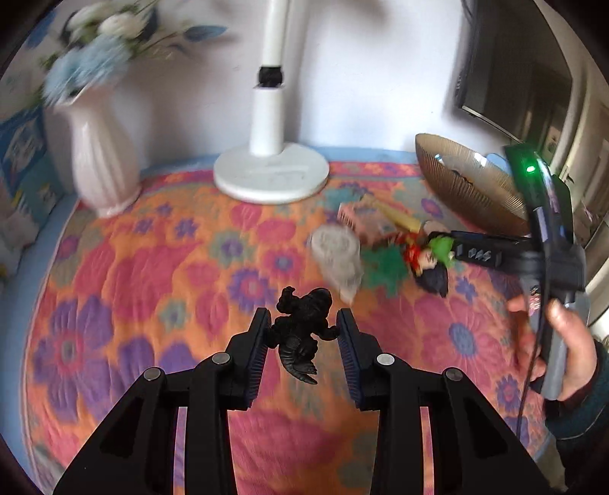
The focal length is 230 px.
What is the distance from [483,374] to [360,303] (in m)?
0.14

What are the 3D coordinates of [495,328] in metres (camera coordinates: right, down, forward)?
(0.198, 0.076, 0.170)

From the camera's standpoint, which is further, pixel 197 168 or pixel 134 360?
pixel 197 168

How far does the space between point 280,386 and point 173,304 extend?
0.10 metres

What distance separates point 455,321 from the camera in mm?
176

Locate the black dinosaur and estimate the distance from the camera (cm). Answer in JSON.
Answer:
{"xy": [301, 328], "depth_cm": 10.7}

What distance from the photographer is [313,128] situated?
1.279 ft

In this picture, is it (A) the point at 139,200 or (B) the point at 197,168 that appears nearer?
(A) the point at 139,200

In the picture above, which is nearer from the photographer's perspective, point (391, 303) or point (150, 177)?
point (391, 303)

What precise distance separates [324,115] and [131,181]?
0.34 m

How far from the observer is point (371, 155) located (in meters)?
0.40

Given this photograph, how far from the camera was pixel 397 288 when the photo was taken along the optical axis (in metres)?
0.20

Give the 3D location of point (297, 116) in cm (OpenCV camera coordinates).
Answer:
(-0.7, -24.5, 36.4)

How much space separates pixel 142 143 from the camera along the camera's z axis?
0.977 feet

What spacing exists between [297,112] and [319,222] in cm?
24.6

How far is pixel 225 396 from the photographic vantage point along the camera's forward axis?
0.06m

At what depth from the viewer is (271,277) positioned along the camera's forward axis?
192mm

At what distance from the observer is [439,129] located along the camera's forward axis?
45.4 cm
